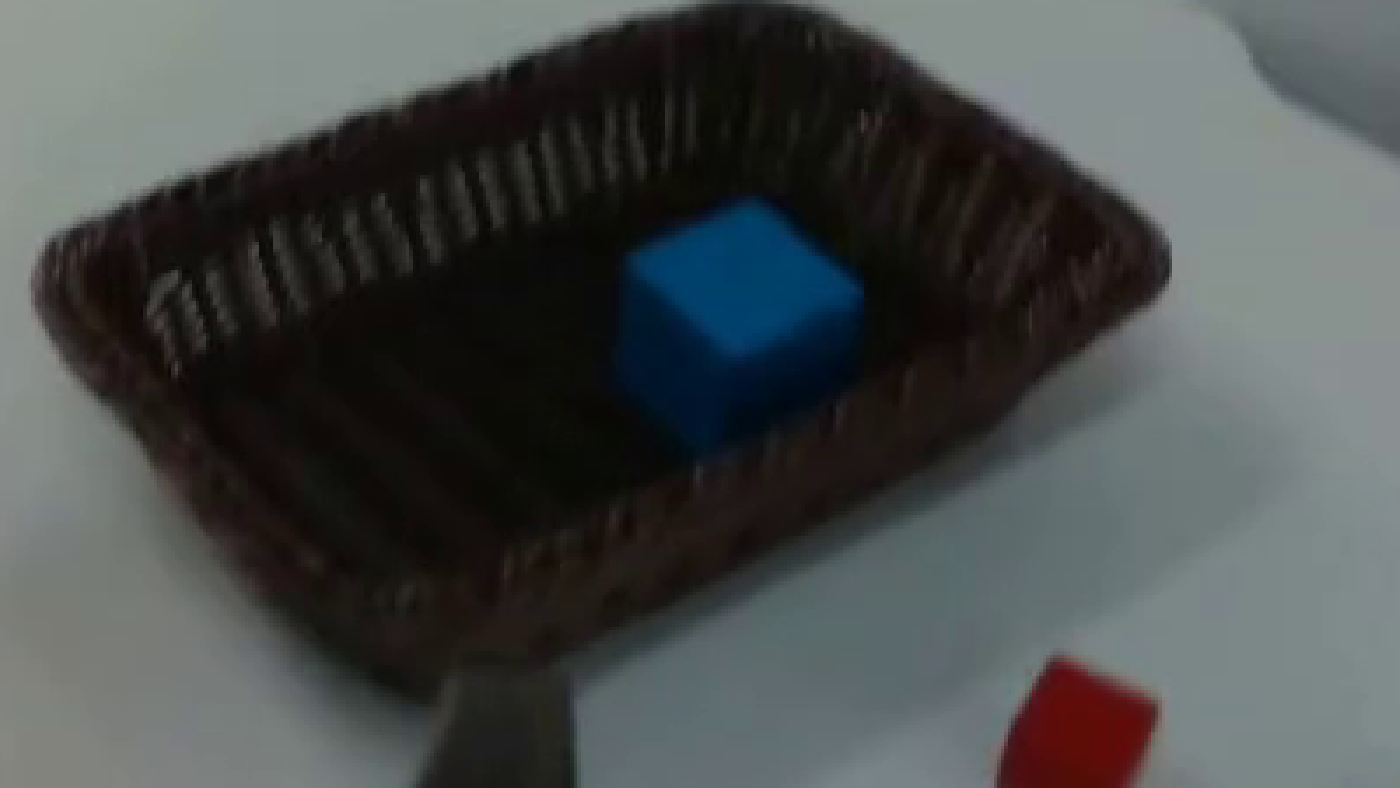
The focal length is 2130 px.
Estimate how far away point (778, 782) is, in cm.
54.7
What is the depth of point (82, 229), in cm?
61.0
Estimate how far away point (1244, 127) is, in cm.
79.6
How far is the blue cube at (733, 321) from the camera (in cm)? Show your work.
True size ~ 7.3 cm
Edge pixels: (619, 379), (838, 270)
Size in the image = sqrt((838 - 619)**2 + (379 - 270)**2) = 245 px
Distance from the camera = focal length * true size / size in the image = 2130 * 7.3 / 245 = 63.5 cm
